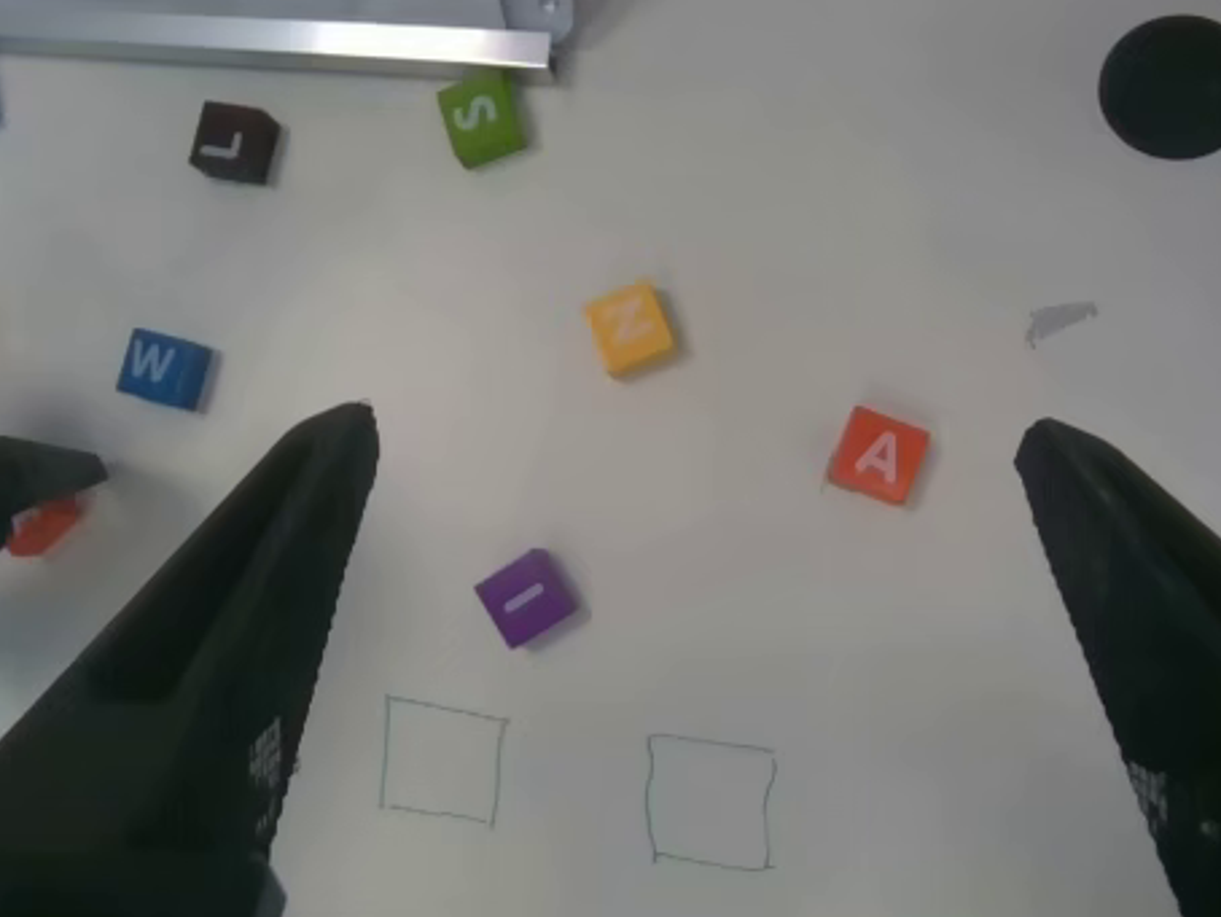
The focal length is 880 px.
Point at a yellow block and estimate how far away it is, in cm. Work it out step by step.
Position in the image: (625, 315)
Edges: (616, 294), (644, 364)
Size in the image = sqrt((644 - 616)**2 + (364 - 294)**2) = 75 px
Real size ~ 3.0 cm
Distance from the camera = focal length * real size / size in the image = 880 * 3.0 / 75 = 35.2 cm
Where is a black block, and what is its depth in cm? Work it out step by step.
Position in the image: (238, 135)
Edges: (198, 133), (273, 153)
Size in the image = sqrt((273 - 198)**2 + (153 - 133)**2) = 78 px
Real size ~ 3.3 cm
Distance from the camera = focal length * real size / size in the image = 880 * 3.3 / 78 = 37.2 cm
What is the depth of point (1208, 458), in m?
0.330
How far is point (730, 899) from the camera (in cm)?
34.0
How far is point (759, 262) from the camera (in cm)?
35.9
